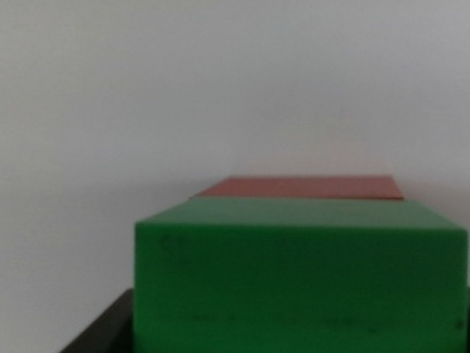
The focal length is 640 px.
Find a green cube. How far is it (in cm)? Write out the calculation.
Location: (299, 326)
Edge pixels: (134, 310), (466, 310)
Span in the image = 466 − 134 = 332 px
Actual span ≈ 4.8 cm
Depth = focal length × actual span / span in the image = 640 × 4.8 / 332 = 9.3 cm
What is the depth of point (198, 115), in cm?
18.8
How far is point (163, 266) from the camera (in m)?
0.092
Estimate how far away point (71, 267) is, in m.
0.196
